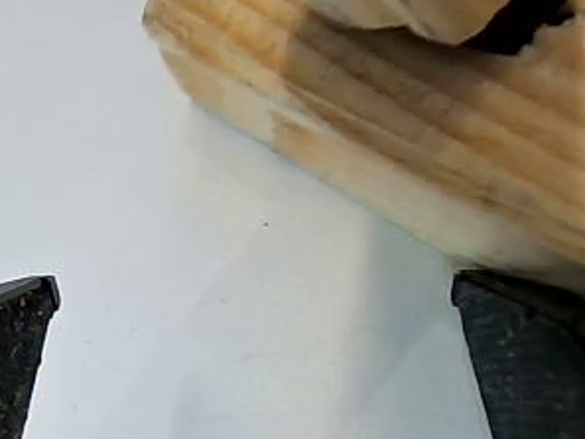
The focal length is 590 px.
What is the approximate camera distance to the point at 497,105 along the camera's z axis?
0.08 m

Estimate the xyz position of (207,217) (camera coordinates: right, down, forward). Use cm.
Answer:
(-1.8, 0.0, 12.5)

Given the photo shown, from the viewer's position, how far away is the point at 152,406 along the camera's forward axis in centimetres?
11.2

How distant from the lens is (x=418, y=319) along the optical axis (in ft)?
0.34

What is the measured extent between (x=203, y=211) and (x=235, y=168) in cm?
1.1

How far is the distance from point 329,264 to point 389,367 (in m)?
0.02

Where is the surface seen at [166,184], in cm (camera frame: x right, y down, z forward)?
(-2.8, -0.8, 13.1)

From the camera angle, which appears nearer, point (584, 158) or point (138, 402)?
point (584, 158)

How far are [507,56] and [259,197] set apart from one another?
0.06 metres

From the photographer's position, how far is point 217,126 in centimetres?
13.2

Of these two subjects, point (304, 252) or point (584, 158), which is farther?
point (304, 252)

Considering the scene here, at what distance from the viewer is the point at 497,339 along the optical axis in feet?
0.28

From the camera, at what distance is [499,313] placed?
0.08m

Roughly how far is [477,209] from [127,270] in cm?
7.5

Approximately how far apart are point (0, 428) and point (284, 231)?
2.44 inches

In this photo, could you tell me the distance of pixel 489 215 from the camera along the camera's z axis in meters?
0.08

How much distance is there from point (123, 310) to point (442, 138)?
74mm

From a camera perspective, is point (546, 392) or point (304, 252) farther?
point (304, 252)

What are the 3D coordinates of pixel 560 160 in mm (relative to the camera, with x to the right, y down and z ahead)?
(33, -7, 78)

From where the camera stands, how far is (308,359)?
107 millimetres

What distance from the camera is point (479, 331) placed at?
95mm
